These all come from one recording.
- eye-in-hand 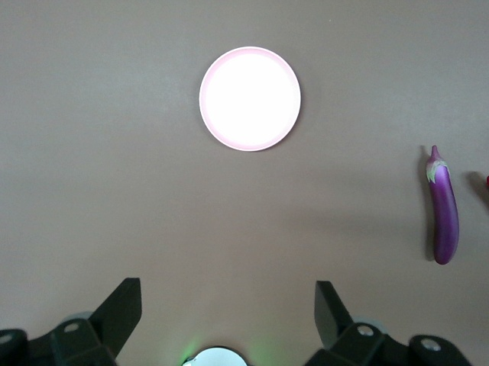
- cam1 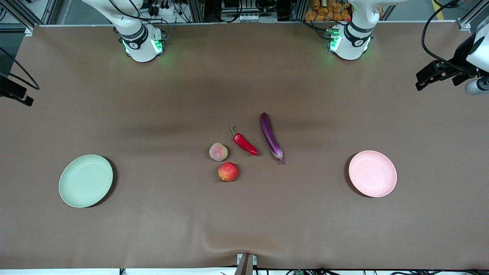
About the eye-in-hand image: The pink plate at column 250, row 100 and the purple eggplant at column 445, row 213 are 0.449 m apart.
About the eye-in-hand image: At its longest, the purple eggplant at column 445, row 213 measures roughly 0.235 m.
